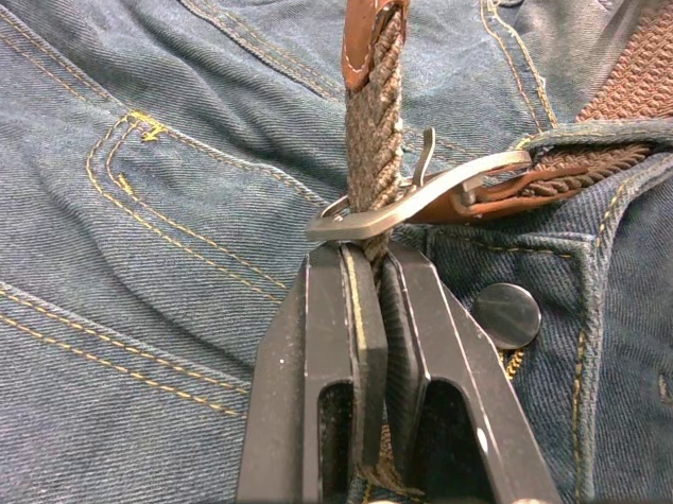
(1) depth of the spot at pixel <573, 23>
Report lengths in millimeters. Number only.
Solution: 204
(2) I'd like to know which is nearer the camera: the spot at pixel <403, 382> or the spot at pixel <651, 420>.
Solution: spot at pixel <403, 382>
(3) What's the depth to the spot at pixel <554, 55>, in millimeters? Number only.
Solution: 192
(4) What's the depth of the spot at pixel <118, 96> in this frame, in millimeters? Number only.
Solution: 168
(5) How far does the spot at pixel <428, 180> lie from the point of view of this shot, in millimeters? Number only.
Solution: 80
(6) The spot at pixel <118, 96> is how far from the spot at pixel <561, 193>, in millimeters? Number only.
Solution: 164
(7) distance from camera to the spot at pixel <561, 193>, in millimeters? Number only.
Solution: 99
